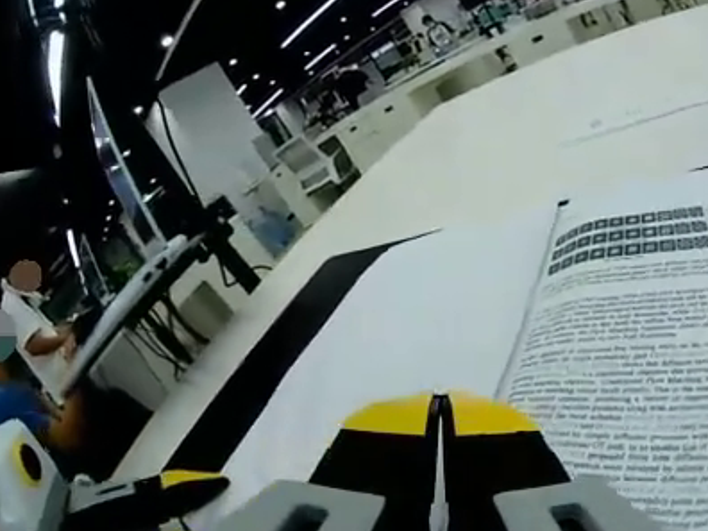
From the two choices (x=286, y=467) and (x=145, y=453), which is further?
(x=145, y=453)

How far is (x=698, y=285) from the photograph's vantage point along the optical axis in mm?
105

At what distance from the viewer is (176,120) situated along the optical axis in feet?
13.225

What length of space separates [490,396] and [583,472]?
0.058m

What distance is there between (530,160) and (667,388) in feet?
0.944

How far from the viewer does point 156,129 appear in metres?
4.234

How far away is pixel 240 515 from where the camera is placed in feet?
0.174

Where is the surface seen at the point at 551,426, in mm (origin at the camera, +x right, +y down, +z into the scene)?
(68, 61, 114)

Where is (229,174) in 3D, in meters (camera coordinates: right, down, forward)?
(-1.550, -1.064, 4.354)

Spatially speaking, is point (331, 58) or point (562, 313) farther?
point (331, 58)

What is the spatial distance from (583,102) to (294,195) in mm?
3280

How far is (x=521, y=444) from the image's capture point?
74 millimetres

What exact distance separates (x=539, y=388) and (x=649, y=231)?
0.100m

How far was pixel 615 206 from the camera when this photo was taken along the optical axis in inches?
6.98

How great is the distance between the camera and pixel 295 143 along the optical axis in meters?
3.150

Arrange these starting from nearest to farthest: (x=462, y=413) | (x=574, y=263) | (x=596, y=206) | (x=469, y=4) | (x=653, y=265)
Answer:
(x=462, y=413), (x=653, y=265), (x=574, y=263), (x=596, y=206), (x=469, y=4)

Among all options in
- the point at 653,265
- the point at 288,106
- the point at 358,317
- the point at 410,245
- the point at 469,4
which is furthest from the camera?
the point at 288,106

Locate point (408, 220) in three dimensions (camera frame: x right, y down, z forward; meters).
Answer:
(0.057, -0.047, 0.394)

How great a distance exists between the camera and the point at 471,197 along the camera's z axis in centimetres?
34.2

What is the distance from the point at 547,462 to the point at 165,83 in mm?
5282

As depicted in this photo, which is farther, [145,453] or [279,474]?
[145,453]

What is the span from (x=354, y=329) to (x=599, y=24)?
14.889ft

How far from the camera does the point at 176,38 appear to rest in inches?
125.61
